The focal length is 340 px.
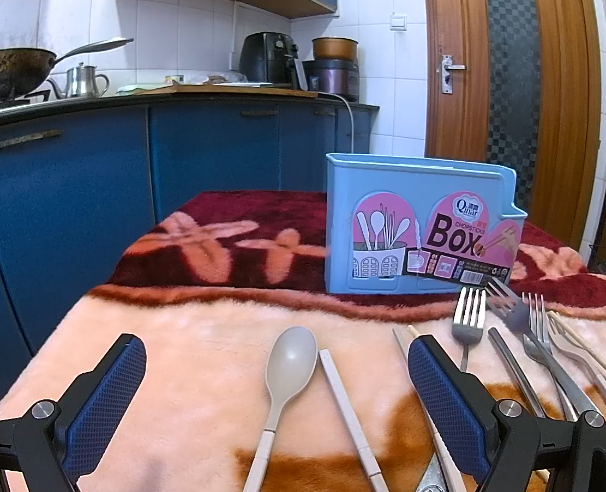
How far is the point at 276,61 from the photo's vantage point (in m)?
1.19

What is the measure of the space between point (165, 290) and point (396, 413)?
20.0cm

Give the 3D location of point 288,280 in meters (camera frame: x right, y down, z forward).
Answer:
(-0.013, 0.030, 0.295)

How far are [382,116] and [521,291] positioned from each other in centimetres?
150.2

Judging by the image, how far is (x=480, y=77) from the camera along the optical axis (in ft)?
3.92

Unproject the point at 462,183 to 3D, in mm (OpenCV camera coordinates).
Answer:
(127, -49, 242)

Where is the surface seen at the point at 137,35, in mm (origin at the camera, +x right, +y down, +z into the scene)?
(-602, -791, 963)

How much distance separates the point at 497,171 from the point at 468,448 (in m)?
0.31

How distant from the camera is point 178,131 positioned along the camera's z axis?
0.71m

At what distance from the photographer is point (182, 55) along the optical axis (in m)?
1.15

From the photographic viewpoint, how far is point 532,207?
1.28 metres

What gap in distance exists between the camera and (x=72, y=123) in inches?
19.40

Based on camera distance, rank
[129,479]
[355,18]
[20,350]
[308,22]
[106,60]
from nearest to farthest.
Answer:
[129,479] → [20,350] → [106,60] → [355,18] → [308,22]

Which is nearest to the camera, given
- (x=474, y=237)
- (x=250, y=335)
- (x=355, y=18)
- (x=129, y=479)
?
(x=129, y=479)

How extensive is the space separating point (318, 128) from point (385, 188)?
104.1 cm

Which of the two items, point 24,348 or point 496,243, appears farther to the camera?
point 24,348

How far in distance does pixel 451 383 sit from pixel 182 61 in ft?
4.72

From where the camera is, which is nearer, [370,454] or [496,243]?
[370,454]

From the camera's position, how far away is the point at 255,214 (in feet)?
1.48

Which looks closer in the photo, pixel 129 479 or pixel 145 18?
pixel 129 479

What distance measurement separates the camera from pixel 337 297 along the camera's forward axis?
0.874ft

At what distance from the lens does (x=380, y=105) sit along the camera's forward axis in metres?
1.57

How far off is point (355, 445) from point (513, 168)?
5.036ft
